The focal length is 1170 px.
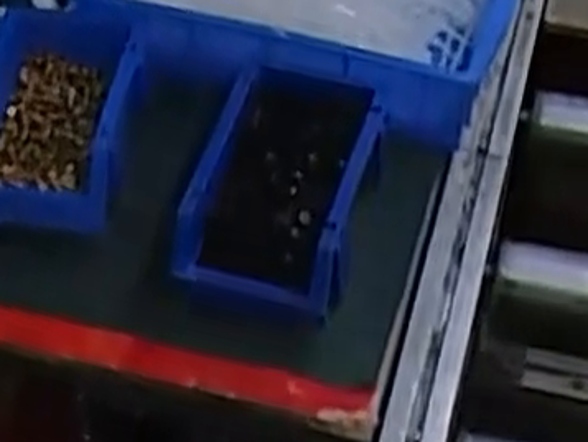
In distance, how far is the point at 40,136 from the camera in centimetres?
79.7

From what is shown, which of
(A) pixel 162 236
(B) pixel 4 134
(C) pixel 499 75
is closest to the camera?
(A) pixel 162 236

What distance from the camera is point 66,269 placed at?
2.454 ft

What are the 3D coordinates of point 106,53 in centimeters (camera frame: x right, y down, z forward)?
(-12.9, -11.5, 80.1)

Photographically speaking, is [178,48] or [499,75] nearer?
[178,48]

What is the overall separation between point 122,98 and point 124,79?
14mm

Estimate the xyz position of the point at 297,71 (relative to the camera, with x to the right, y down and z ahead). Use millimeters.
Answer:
(2, -99, 776)

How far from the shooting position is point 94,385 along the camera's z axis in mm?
776

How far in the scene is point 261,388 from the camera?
71.9 centimetres

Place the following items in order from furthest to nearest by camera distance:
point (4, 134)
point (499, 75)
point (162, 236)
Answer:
point (499, 75)
point (4, 134)
point (162, 236)

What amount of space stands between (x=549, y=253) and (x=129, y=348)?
0.297 meters

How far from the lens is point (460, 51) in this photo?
83.8 cm

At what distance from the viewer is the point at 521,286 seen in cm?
80.8

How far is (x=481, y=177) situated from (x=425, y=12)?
126mm

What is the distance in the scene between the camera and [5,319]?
29.24 inches

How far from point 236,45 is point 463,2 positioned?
18.2cm

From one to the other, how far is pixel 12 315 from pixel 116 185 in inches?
4.12

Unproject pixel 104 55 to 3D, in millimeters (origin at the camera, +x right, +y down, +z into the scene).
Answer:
(-130, -114, 803)

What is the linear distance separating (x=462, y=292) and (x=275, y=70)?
0.643 feet

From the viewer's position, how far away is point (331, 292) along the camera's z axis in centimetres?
69.9

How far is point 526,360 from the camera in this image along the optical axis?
41.30 inches

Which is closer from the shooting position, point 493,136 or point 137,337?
point 137,337

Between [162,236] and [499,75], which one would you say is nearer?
[162,236]
